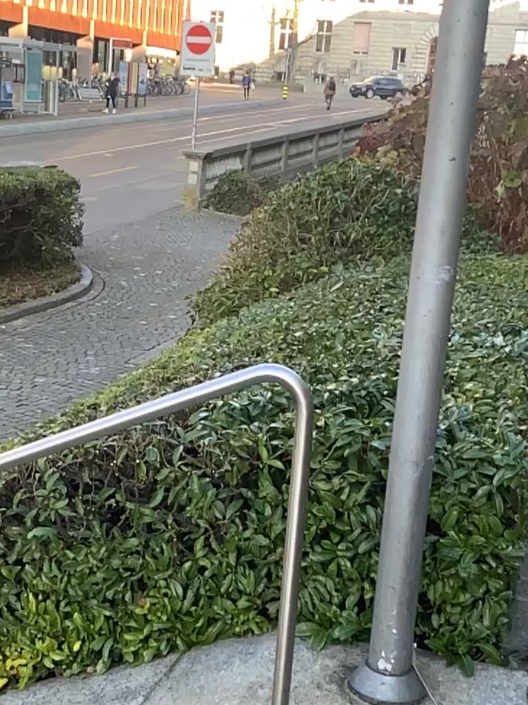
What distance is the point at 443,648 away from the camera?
3.48 m

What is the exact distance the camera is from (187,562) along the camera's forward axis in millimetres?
3793

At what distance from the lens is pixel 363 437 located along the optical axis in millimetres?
4165

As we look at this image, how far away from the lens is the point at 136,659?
378 centimetres

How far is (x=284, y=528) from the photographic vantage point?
2665 millimetres

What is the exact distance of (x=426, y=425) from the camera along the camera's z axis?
3.20m

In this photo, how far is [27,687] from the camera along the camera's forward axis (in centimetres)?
383

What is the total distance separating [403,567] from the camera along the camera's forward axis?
10.5 feet
